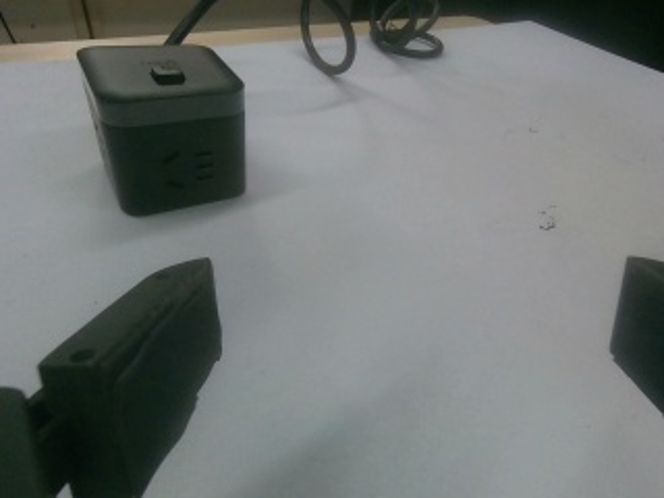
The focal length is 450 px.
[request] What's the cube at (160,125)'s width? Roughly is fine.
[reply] 6 cm
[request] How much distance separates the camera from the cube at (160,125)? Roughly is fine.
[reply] 19 cm
